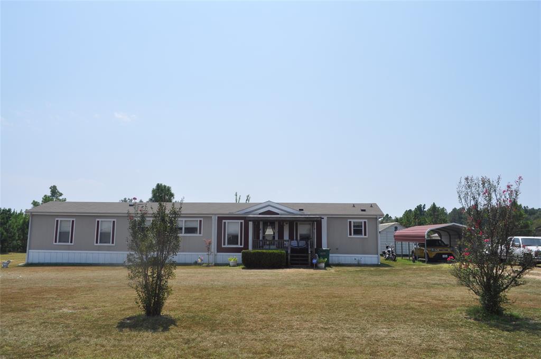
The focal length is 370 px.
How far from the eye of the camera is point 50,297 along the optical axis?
1163 cm

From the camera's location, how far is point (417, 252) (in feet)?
96.3

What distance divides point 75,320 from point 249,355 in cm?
471

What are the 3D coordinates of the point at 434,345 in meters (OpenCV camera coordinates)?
(3.04, 3.08, 6.92)

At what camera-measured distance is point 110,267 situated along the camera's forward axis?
23.2 metres

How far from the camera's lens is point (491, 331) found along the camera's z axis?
25.6ft

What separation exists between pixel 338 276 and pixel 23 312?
1283 cm

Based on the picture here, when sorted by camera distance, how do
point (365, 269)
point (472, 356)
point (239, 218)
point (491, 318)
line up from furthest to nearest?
point (239, 218) > point (365, 269) > point (491, 318) > point (472, 356)

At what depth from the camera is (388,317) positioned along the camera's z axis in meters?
8.95

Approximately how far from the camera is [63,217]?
2556cm

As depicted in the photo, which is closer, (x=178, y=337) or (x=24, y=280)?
(x=178, y=337)

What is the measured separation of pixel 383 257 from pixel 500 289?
25733 millimetres

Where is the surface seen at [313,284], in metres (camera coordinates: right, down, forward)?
(1.71, 4.19, 14.84)

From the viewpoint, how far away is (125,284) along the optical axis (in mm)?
14742

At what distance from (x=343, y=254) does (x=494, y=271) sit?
648 inches

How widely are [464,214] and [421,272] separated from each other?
11.4 m

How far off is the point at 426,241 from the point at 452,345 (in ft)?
70.3

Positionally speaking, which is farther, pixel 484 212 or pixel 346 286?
pixel 346 286

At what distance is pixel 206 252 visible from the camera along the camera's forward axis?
2523cm

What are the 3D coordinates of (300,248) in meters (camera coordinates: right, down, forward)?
(1.92, 4.46, 23.94)

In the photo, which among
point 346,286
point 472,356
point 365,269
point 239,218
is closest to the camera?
point 472,356

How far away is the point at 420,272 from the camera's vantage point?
1981 centimetres

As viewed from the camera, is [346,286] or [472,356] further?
[346,286]
